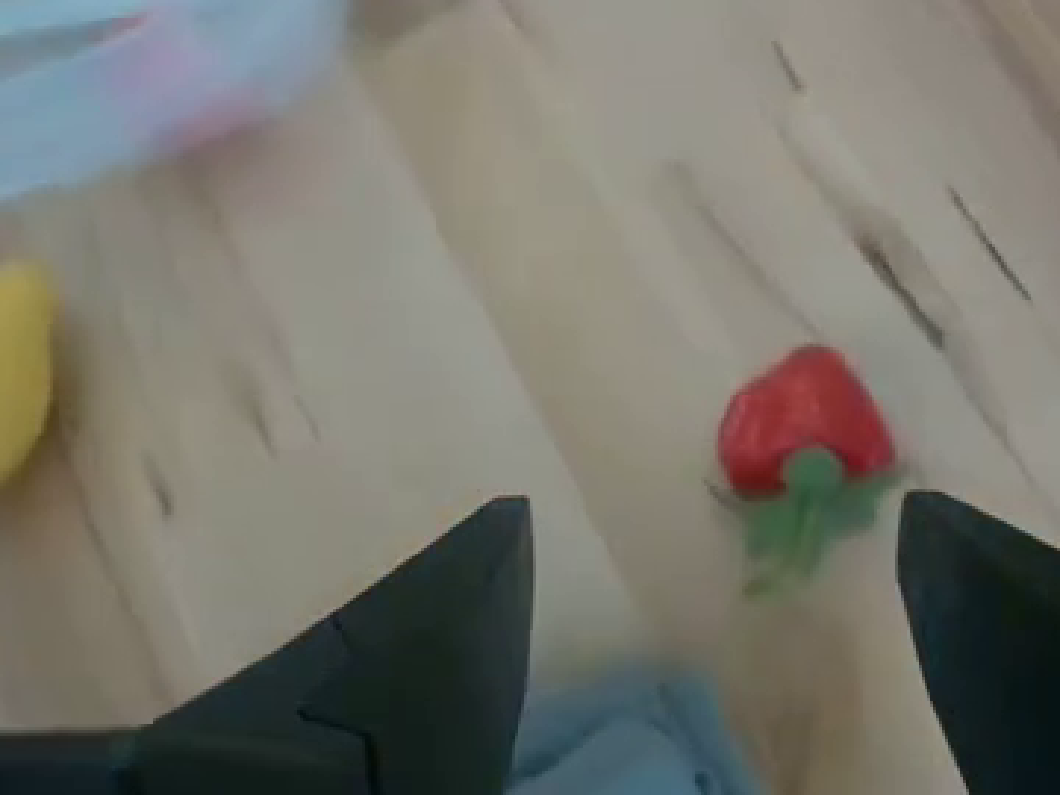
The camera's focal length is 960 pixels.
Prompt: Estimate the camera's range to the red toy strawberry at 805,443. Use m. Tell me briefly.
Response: The distance from the camera to the red toy strawberry at 805,443 is 0.168 m.

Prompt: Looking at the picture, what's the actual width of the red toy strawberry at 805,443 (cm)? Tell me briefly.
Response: The red toy strawberry at 805,443 has a width of 3.1 cm.

